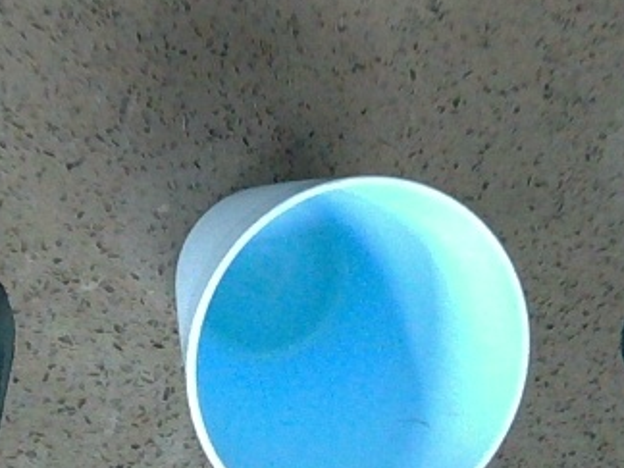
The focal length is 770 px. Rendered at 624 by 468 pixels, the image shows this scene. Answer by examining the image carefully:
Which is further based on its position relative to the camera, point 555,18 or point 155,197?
point 555,18

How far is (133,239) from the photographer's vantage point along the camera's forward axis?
0.226 meters

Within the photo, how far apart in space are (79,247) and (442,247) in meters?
0.105

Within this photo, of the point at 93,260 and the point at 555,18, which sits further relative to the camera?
the point at 555,18

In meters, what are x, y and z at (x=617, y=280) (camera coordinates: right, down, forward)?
(0.106, 0.015, 0.280)

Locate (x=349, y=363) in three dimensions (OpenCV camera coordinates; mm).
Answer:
(10, 35, 220)

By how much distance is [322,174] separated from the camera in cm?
24.2

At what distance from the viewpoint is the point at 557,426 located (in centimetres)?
27.8

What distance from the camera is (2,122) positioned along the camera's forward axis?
0.686 ft

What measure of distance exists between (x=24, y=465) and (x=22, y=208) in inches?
2.92

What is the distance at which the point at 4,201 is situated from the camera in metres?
0.212

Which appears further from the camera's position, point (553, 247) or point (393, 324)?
point (553, 247)

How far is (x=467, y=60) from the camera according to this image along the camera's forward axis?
0.253 m

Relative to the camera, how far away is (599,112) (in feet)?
0.888

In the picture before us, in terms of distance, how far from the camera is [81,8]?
0.697 feet

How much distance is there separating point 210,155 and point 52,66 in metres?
0.053

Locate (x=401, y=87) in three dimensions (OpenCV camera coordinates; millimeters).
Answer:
(29, -47, 247)

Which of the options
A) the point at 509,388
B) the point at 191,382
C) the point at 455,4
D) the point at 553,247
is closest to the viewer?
the point at 191,382

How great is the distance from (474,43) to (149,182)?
11.6 cm

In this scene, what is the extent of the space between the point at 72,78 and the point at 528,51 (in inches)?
5.89

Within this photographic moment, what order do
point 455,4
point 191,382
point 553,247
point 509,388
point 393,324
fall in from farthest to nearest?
point 553,247
point 455,4
point 393,324
point 509,388
point 191,382

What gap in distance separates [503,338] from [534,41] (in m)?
0.129

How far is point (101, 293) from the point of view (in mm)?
225
